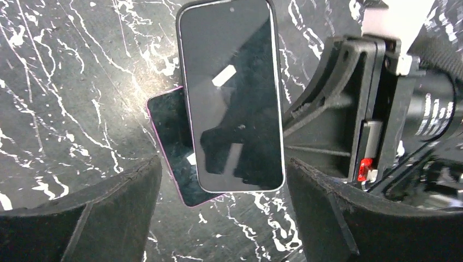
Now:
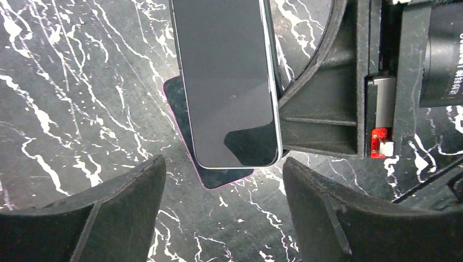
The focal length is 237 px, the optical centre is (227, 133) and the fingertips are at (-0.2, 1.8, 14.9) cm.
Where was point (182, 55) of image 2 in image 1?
[187, 76]
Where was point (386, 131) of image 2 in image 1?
[371, 161]
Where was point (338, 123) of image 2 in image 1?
[335, 153]
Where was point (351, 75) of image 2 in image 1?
[346, 116]
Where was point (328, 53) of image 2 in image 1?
[336, 99]
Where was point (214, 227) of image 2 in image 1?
[192, 245]
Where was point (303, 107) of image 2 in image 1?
[303, 137]
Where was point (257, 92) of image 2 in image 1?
[266, 125]
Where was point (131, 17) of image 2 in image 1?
[114, 28]
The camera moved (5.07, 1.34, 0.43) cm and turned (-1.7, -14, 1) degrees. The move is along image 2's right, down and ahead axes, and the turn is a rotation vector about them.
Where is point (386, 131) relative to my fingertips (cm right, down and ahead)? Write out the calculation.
Same point in image 1: (371, 161)
Lens distortion: small
With the camera's turn undone = (371, 161) rotated by (1.7, 14, -1) degrees = (466, 155)
Disparity in x = 466 − 386 = 80 px
Pixels from centre = 466 − 227 = 239 px
Depth = (focal length × move right − pixels from centre × move ahead) / disparity = (237 × 5.07 − 239 × 0.43) / 80 = (1201.59 − 102.77) / 80 = 1098.82 / 80 = 13.7 cm
Right of the camera = (x − centre x) × depth / focal length = (386 − 227) × 13.7 / 237 = 9.2 cm
Down from the camera = (y − centre y) × depth / focal length = (131 − 133) × 13.7 / 237 = -0.1 cm
Offset = (right, down, depth) − fingertips = (9.2, -0.1, 13.7) − (-0.2, 1.8, 14.9) = (9.4, -1.9, -1.2) cm
If I closed now, would that point be between the fingertips? no
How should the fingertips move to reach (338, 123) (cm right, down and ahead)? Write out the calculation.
Same point in image 1: (335, 153)
Lens distortion: small
With the camera's turn undone = (335, 153) rotated by (1.7, 14, -1) degrees = (416, 146)
Disparity in x = 416 − 338 = 78 px
Pixels from centre = 416 − 227 = 189 px
Depth = (focal length × move right − pixels from centre × move ahead) / disparity = (237 × 5.07 − 189 × 0.43) / 78 = (1201.59 − 81.27) / 78 = 1120.32 / 78 = 14.4 cm
Right of the camera = (x − centre x) × depth / focal length = (338 − 227) × 14.4 / 237 = 6.7 cm
Down from the camera = (y − centre y) × depth / focal length = (123 − 133) × 14.4 / 237 = -0.6 cm
Offset = (right, down, depth) − fingertips = (6.7, -0.6, 14.4) − (-0.2, 1.8, 14.9) = (6.9, -2.4, -0.5) cm
If I closed now, would that point be between the fingertips? no
